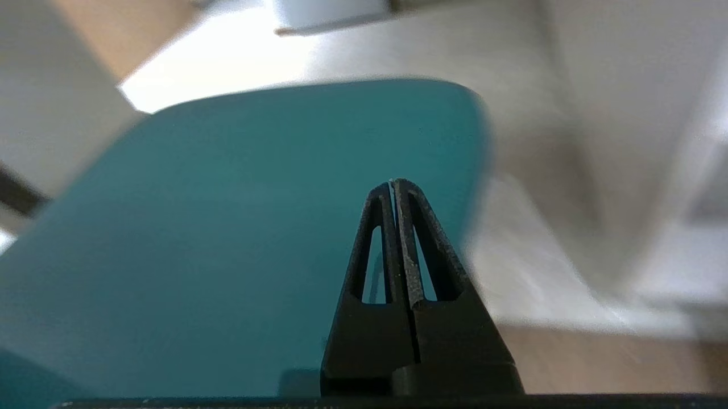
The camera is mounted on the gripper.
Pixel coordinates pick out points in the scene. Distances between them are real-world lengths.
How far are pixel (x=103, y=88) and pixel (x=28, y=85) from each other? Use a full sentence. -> Pixel (x=28, y=85) lies at a distance from pixel (x=103, y=88) of about 211 millimetres.
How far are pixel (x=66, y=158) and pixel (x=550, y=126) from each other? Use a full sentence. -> Pixel (x=550, y=126) lies at a distance from pixel (x=66, y=158) of about 1461 millimetres.
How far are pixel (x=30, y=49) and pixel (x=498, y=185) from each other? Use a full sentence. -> Pixel (x=498, y=185) lies at a distance from pixel (x=30, y=49) of about 1355 millimetres.
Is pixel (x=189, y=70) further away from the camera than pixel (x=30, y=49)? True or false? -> true
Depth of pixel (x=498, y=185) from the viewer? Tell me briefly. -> The camera depth at pixel (x=498, y=185) is 996 millimetres.
